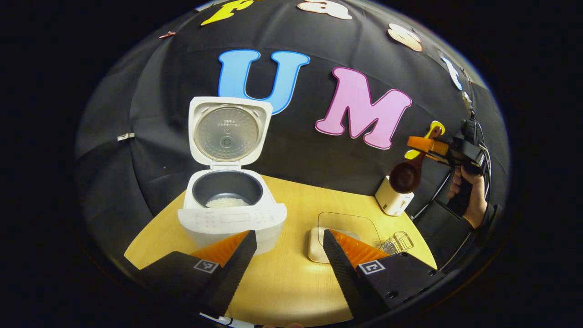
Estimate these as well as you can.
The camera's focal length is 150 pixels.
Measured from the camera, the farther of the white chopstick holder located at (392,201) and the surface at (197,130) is the white chopstick holder located at (392,201).
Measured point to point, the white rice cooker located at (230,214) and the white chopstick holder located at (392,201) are 72.0 centimeters apart.
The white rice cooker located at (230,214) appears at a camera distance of 24.4 centimeters.
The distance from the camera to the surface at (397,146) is 52.5 centimeters.
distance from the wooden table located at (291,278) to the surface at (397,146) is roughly 69.4 centimeters
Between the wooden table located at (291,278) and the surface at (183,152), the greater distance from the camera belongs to the surface at (183,152).
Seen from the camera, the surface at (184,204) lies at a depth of 26.2 centimeters.
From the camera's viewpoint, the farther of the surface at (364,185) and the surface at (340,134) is the surface at (364,185).
